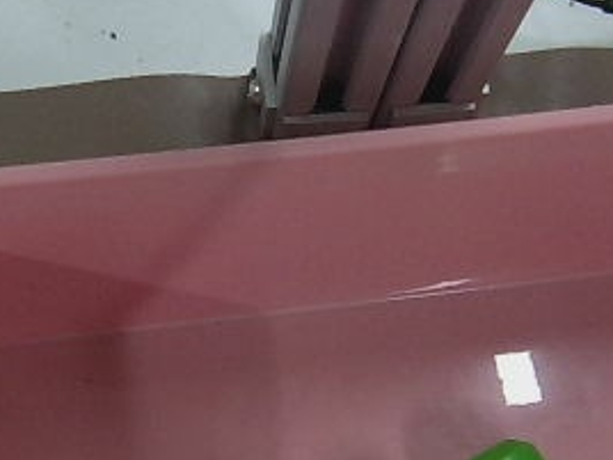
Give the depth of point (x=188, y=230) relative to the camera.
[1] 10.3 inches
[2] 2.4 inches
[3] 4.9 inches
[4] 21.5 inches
1
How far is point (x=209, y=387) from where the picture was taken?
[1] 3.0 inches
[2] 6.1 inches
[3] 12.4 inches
3
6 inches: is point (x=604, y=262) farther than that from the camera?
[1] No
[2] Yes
2
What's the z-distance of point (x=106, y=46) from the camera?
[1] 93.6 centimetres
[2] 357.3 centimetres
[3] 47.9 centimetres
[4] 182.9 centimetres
3
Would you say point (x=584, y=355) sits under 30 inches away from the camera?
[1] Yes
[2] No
1
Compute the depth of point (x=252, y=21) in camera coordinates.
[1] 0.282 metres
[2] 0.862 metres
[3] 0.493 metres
3
